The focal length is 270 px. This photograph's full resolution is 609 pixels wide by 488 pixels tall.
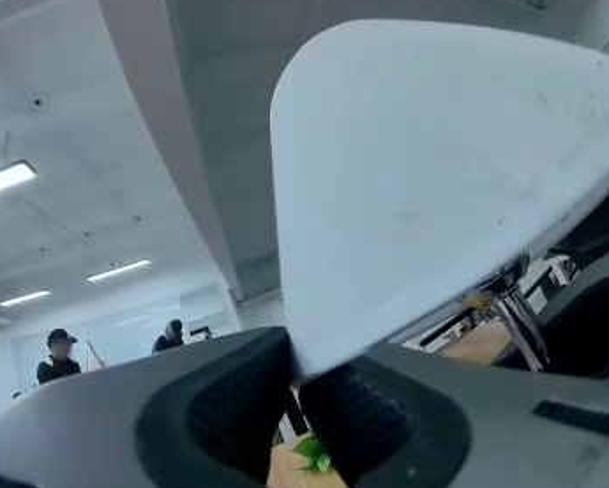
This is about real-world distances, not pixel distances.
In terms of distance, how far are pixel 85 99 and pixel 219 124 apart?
164.1cm

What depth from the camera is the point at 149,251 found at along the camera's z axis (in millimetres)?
5337

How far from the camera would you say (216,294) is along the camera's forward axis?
6.099 m

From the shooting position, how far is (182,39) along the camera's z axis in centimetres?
192.4

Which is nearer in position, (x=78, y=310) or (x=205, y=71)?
(x=205, y=71)

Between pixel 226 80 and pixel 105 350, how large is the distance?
18.274ft

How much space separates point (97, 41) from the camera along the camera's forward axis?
154.7 centimetres

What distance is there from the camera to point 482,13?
2712 mm

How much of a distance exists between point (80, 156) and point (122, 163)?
58.1cm

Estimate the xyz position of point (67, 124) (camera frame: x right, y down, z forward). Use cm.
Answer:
(-262.1, -121.8, 213.9)

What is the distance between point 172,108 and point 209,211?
1.230 meters

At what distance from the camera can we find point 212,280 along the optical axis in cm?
596.9

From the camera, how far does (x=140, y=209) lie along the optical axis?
13.864ft

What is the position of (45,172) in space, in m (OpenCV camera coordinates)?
(-3.383, -0.796, 2.533)

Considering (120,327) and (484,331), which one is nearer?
(484,331)

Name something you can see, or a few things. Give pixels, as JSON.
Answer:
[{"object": "white shade", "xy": [435, 158]}]

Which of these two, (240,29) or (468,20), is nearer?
(240,29)

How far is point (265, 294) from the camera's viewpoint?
332.49 inches
